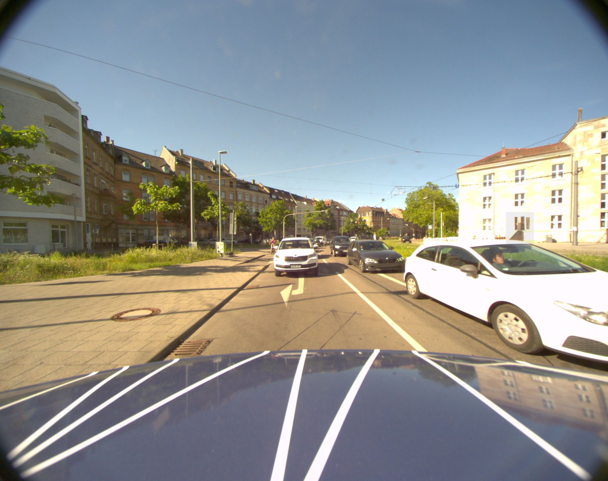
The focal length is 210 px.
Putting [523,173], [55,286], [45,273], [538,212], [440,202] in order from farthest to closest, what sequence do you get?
[440,202]
[523,173]
[538,212]
[45,273]
[55,286]

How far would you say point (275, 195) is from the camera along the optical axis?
7335cm

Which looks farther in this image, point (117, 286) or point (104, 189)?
point (104, 189)

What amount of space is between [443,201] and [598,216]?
3508 centimetres

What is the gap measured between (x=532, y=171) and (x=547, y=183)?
2421mm

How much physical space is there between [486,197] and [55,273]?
156 feet

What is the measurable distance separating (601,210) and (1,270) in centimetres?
5157

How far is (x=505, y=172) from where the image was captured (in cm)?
3277

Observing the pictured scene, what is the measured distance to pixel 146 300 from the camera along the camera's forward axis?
5624 mm

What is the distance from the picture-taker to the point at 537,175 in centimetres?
3070

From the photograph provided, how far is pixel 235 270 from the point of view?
11.0 metres

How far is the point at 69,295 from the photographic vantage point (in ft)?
19.5

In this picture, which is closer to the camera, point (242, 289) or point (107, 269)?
point (242, 289)

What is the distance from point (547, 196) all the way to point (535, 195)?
47.8 inches

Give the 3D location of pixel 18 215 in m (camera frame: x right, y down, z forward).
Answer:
(-29.36, -2.74, 21.85)

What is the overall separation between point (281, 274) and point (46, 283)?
8089mm

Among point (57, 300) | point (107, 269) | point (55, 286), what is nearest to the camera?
point (57, 300)

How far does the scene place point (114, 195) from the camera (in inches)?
1378

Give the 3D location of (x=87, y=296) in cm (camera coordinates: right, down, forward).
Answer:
(-600, 147, 588)

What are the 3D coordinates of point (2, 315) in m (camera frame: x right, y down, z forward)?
(-6.35, 1.51, 4.48)

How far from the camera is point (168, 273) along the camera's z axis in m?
9.61

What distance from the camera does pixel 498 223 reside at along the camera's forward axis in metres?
33.4

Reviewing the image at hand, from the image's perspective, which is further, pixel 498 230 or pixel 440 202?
pixel 440 202
